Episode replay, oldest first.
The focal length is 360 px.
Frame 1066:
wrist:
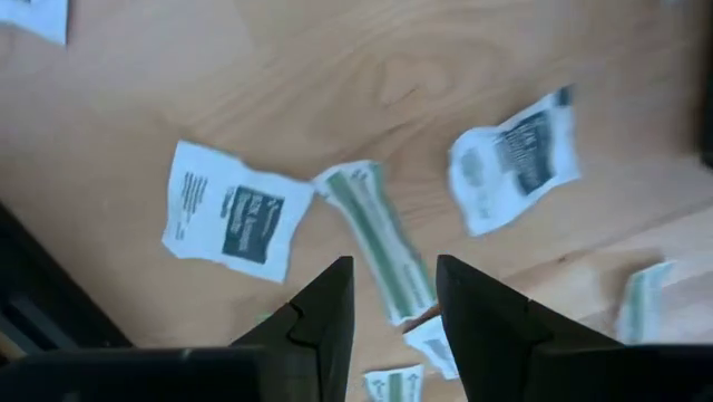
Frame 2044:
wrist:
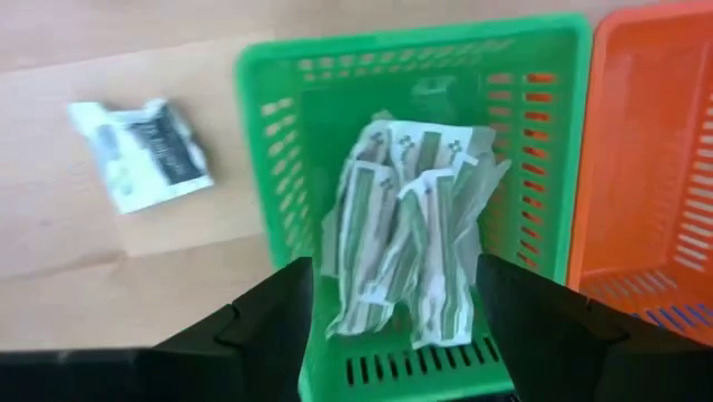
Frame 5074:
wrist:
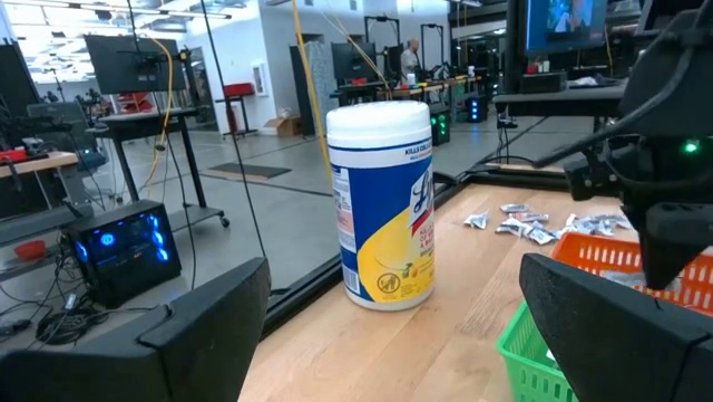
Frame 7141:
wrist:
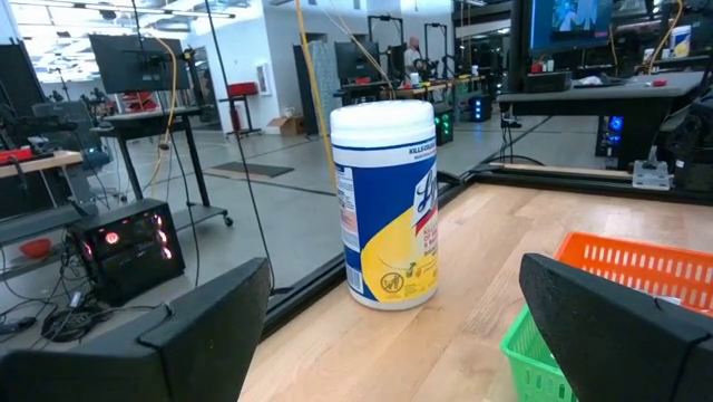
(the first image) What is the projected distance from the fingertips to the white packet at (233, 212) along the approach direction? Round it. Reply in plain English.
The forward offset of the white packet at (233, 212) from the gripper's fingertips along the gripper's pointing direction is 4 cm.
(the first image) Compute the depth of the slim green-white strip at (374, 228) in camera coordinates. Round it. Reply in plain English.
In camera coordinates, the slim green-white strip at (374, 228) has a depth of 16 cm.
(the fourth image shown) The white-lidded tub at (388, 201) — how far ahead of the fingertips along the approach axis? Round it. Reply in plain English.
Moving straight along its axis, the tool tip reaches the level of the white-lidded tub at (388, 201) after 21 cm.
